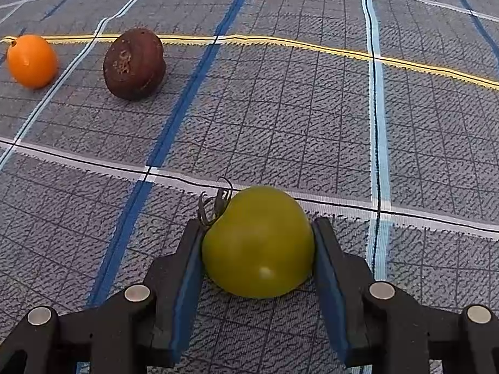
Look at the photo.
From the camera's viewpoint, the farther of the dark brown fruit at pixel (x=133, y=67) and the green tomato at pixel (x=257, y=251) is the dark brown fruit.
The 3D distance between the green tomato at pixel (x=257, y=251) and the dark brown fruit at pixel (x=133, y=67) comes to 12.5 centimetres.
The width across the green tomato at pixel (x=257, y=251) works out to 3.4 centimetres.
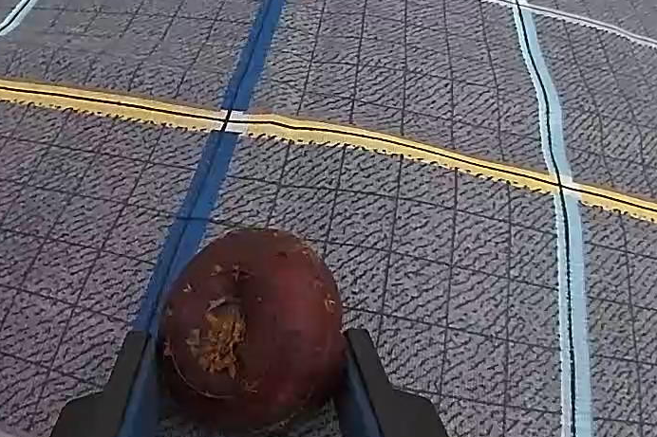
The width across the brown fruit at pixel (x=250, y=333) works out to 3.6 centimetres.
